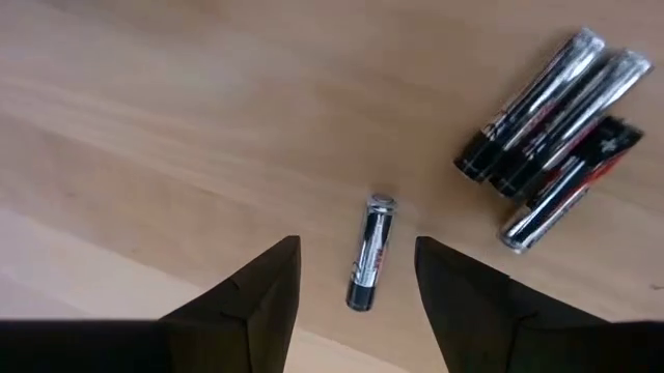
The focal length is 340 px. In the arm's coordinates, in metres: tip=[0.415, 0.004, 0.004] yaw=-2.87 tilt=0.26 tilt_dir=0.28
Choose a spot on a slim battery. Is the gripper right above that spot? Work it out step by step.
Slim battery: pixel (614, 136)
Spot straight below the gripper: (366, 247)
Gap right in the picture ~ 0.062 m
Gap up in the picture ~ 0.040 m
Picture right, in the arm's axes = (cos(yaw), sin(yaw)) = (cos(-2.87), sin(-2.87)) = (-0.963, -0.268)
Picture up, in the arm's axes = (-sin(yaw), cos(yaw)) = (0.268, -0.963)
Move = gap right * picture right + gap up * picture up = 0.062 * (-0.963, -0.268) + 0.040 * (0.268, -0.963) = (-0.049, -0.055) m
Target = tip + move = (0.415, 0.004) + (-0.049, -0.055) = (0.366, -0.051) m
Length of the move = sqrt((-0.049)**2 + (-0.055)**2) = 0.074 m
Lined up (within 0.02 m)? 0.074 >= 0.02, so no
